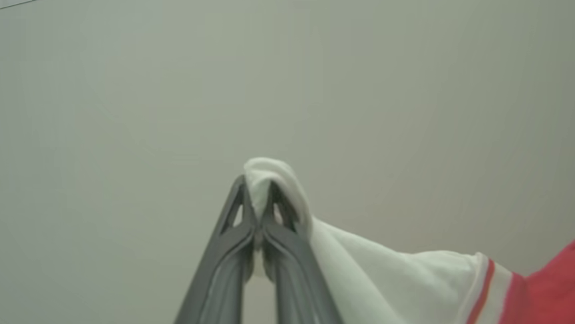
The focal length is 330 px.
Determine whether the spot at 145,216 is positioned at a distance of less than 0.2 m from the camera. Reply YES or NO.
NO
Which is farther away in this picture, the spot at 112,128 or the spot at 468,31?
the spot at 468,31
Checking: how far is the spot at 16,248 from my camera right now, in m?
about 0.302 m
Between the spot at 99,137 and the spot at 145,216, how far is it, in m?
about 0.129 m
